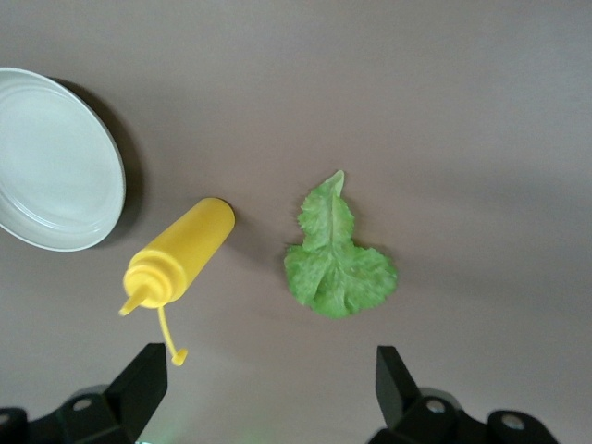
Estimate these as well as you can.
If the robot turns its camera a little to the left, does the yellow squeeze bottle at column 179, row 254 move toward the middle of the view?
=> yes
Which way would a fan aimed from the green lettuce leaf at the yellow squeeze bottle at column 179, row 254 push the air, right or left as seen by the camera?
=> left
Moving the beige plate at column 51, row 176 away from the photo's centre by pushing: which side is the pusher on, left or right?
=> right
Would a gripper nudging the beige plate at column 51, row 176 straight to the image's vertical midline push it right or left?
=> right
